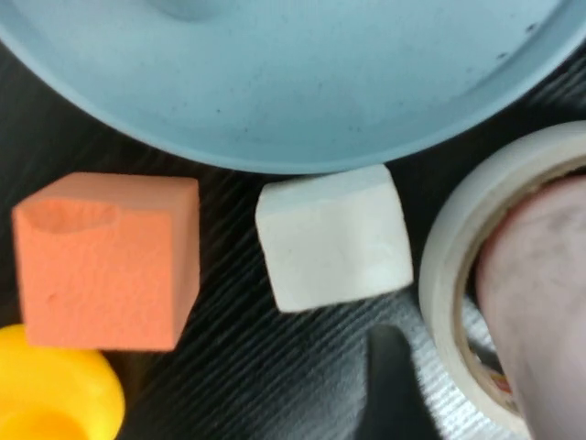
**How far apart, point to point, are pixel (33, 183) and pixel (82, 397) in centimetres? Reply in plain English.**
My estimate is 6.3 centimeters.

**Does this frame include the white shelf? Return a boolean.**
False

